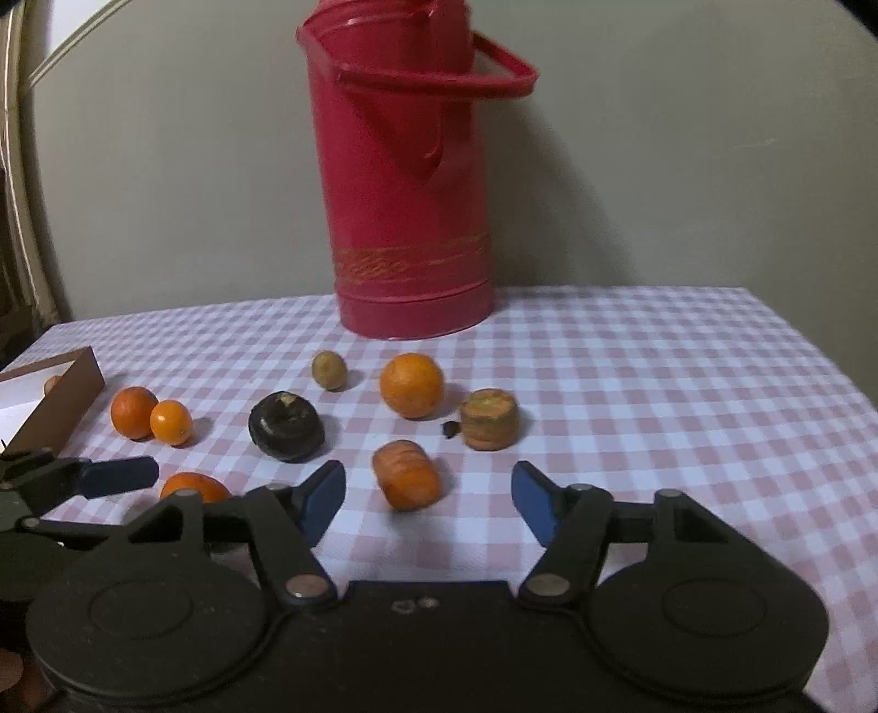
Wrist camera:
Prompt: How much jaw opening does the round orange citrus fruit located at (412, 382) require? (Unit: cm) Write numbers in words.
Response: Four centimetres

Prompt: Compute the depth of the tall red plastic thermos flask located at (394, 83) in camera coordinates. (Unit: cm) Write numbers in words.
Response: Twenty centimetres

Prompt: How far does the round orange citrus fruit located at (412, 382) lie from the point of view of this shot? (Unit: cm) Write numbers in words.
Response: Twenty-three centimetres

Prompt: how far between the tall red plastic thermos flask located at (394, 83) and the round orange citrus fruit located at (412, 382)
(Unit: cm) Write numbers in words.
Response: Eighteen centimetres

